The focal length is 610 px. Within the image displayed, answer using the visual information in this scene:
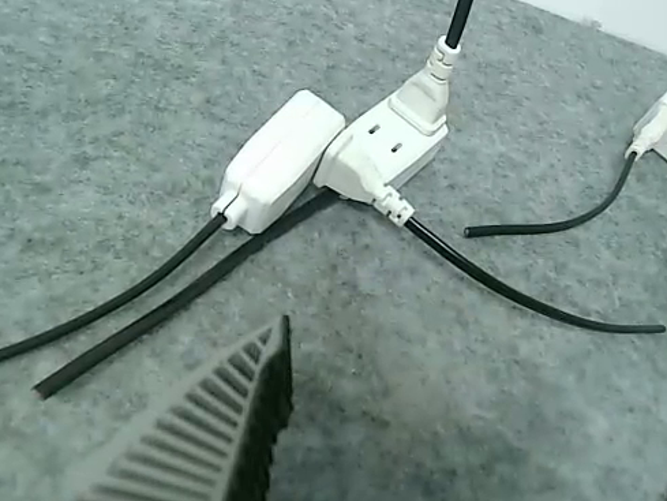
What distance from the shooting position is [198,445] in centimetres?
8.9

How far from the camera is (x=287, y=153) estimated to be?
0.207 metres

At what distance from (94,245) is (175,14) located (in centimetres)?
13.6

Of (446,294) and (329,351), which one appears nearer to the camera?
(329,351)

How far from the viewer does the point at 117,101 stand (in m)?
0.241

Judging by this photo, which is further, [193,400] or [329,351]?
[329,351]

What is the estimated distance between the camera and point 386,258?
0.235 metres

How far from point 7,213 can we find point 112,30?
0.346ft

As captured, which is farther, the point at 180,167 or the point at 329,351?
the point at 180,167

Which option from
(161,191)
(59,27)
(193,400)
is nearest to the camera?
(193,400)

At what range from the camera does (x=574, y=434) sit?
8.39 inches

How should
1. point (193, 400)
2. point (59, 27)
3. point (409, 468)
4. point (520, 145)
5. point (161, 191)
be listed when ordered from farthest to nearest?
point (520, 145)
point (59, 27)
point (161, 191)
point (409, 468)
point (193, 400)

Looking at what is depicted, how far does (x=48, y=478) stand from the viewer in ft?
0.522

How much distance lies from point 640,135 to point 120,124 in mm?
257

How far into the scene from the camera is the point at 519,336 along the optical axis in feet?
0.762

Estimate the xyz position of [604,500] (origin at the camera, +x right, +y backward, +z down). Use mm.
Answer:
(89, -202, 82)

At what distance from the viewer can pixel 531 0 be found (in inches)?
15.96

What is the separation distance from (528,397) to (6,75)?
22.4cm

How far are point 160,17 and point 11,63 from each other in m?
0.071

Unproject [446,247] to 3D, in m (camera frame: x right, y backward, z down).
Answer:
(0.041, -0.222, -0.001)

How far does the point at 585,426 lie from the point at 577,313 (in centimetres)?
5.0

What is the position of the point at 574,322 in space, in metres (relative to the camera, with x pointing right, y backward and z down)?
(0.093, -0.235, 0.028)

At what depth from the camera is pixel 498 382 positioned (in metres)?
0.216
